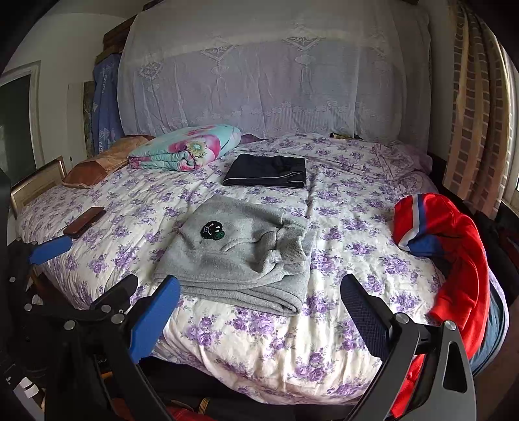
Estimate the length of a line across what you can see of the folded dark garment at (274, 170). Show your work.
True span ≈ 26.8 cm
Edge pixels: (228, 169), (306, 172)
Span in pixels = √((306 − 228)² + (172 − 169)²) = 78 px
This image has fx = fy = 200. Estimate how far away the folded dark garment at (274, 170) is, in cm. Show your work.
Distance = focal length × true span ÷ span in pixels = 200 × 26.8 ÷ 78 = 68.7 cm
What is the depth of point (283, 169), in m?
0.678
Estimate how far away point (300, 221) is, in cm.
32.7
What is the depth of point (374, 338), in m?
0.066
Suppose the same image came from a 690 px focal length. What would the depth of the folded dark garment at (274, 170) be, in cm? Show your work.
Distance = focal length × true span ÷ span in pixels = 690 × 26.8 ÷ 78 = 237.1 cm
